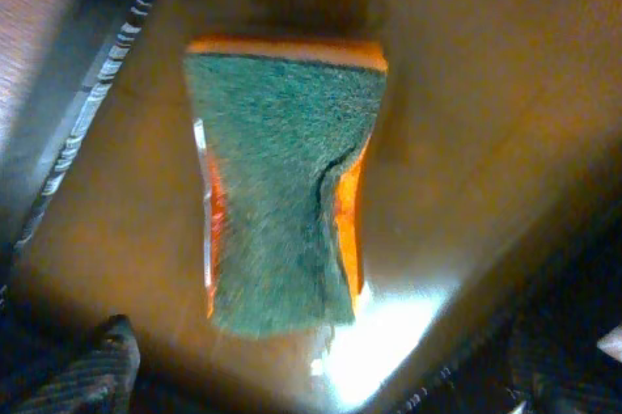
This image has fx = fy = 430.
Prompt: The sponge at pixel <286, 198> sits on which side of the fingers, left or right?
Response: Left.

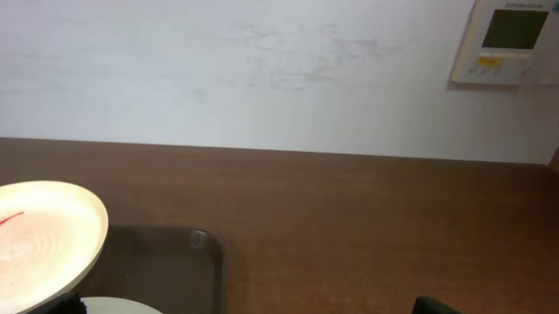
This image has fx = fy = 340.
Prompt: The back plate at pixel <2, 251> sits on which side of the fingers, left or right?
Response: Left.

